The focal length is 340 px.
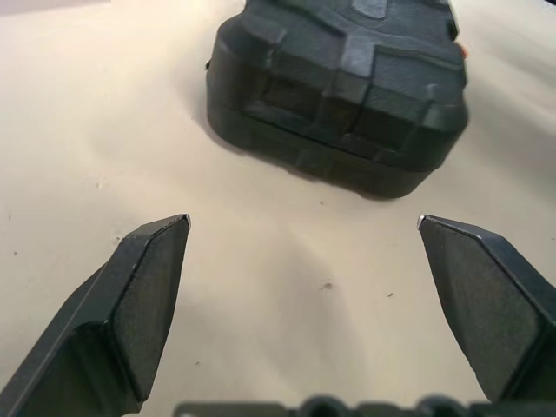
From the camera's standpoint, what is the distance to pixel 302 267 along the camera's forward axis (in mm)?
143

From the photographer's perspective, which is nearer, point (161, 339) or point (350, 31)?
point (161, 339)

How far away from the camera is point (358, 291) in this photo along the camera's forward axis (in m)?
0.141

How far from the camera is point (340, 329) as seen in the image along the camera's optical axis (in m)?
0.130

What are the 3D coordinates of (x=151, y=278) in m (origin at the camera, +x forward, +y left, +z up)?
(0.072, 0.027, -0.015)

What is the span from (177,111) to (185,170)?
0.035 metres

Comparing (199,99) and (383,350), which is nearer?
(383,350)

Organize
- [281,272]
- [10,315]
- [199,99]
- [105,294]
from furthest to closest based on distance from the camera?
[199,99] > [281,272] > [10,315] > [105,294]

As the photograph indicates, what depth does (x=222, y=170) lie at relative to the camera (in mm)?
162

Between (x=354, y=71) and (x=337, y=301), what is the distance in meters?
0.095

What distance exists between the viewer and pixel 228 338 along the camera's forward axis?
118 millimetres

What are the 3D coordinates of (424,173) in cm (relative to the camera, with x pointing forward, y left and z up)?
(16.3, -6.9, 1.7)

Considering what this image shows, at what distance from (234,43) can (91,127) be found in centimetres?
7.4

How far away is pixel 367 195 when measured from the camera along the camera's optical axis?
0.587 feet

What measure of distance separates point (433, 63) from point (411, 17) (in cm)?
4.2

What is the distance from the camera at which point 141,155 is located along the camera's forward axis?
0.506 ft

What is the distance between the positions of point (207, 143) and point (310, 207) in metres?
0.059

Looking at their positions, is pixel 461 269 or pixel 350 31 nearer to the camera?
pixel 461 269

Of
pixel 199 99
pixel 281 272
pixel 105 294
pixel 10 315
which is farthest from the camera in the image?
pixel 199 99

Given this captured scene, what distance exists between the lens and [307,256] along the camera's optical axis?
146 mm

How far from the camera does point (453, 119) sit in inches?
5.85

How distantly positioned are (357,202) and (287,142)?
0.046 m

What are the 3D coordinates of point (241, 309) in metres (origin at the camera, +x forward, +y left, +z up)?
(0.126, 0.014, -0.037)
